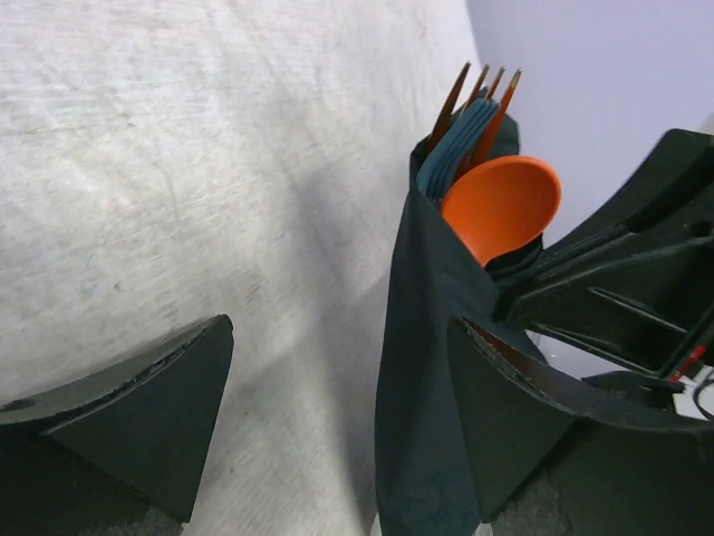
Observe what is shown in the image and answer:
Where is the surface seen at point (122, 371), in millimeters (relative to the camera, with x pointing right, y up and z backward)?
(-50, -21, -94)

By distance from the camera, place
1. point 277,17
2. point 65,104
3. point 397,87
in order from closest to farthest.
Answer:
point 65,104 < point 277,17 < point 397,87

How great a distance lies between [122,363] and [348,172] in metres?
0.177

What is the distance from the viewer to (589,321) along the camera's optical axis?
183mm

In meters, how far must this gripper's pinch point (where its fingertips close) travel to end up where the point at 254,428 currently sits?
0.055

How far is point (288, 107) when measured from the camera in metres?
0.209

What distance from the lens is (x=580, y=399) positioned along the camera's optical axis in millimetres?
78

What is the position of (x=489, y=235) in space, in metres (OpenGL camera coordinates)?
(0.048, 0.014, -0.157)

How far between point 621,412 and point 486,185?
0.295ft

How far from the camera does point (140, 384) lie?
3.43 inches

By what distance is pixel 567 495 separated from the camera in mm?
67

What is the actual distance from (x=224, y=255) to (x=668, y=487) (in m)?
0.145

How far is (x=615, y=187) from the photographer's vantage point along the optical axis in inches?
25.08

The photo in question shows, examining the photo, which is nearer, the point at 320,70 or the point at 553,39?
the point at 320,70

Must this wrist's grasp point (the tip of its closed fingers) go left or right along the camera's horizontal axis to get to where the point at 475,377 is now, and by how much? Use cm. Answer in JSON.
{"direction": "right", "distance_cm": 3.7}

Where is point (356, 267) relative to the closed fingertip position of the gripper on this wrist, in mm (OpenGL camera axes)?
(6, 20, -94)

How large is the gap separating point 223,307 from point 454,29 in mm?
475

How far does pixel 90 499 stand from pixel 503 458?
3.11 inches

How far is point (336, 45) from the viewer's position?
257 millimetres

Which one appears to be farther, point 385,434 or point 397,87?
point 397,87

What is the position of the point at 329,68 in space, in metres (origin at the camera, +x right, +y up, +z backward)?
(-0.014, 0.115, -0.247)

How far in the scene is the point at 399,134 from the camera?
12.59 inches

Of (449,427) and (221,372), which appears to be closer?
(221,372)

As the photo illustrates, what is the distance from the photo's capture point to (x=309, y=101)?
0.740 feet

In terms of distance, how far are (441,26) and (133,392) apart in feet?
1.586

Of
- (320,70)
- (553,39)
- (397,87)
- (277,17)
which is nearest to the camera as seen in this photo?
(277,17)

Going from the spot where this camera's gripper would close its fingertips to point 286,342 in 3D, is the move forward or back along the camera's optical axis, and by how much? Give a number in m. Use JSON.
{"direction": "forward", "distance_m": 0.037}
